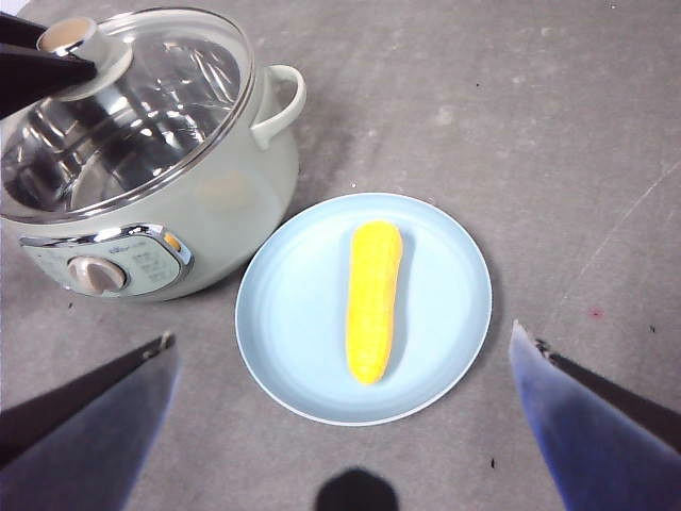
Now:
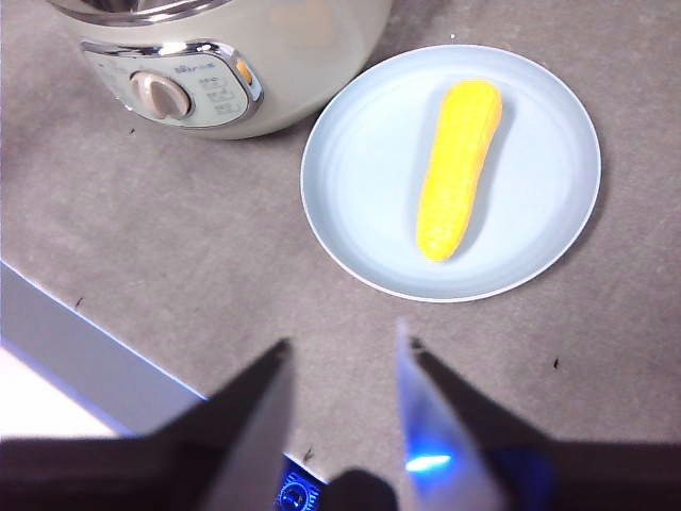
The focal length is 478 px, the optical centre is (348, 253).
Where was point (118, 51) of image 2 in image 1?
[55, 243]
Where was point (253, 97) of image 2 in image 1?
[184, 262]
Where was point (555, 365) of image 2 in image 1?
[493, 465]
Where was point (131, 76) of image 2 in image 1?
[68, 261]
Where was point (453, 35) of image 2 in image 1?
[354, 185]
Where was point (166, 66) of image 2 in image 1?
[100, 249]
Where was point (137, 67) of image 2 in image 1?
[74, 254]
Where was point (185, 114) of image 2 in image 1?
[121, 286]
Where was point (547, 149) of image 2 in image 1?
[446, 268]
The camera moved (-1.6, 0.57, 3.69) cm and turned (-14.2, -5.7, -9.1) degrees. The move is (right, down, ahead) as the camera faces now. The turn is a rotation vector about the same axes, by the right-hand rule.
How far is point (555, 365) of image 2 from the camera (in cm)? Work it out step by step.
In image 1: (493, 465)
Lens distortion: small
Without the rotation = (493, 465) rotated by (14.2, 5.7, 9.1) degrees = (508, 362)
Parallax in x = 508 - 555 = -47 px
Pixels from centre = 508 - 348 = 160 px
Depth = (focal length * move right - pixels from centre * move ahead) / parallax = (478 * (-1.6) - 160 * 3.69) / (-47) = (-764.8 - 590.4) / (-47) = -1355.2 / (-47) = 28.8 cm
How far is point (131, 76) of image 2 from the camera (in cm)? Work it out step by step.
In image 1: (68, 261)
Lens distortion: small
Without the rotation = (68, 261) rotated by (14.2, 5.7, 9.1) degrees = (131, 103)
Parallax in y = 103 - 76 = 27 px
Pixels from centre = 103 - 253 = -150 px
Depth = (focal length * move down - pixels from centre * move ahead) / parallax = (478 * 0.57 - (-150) * 3.69) / 27 = (272.46 - (-553.5)) / 27 = 825.96 / 27 = 30.6 cm
